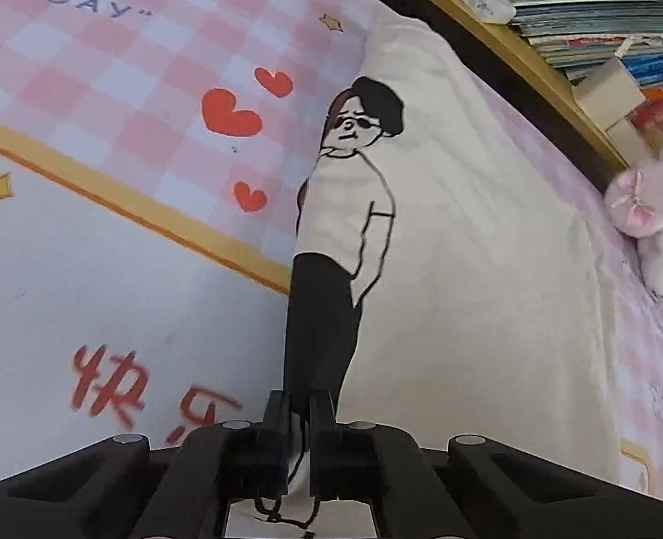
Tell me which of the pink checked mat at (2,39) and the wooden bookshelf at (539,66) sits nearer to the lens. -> the pink checked mat
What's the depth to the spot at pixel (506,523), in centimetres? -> 6.7 cm
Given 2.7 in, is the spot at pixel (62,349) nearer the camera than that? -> no
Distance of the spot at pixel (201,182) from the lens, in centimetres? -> 21.5 cm
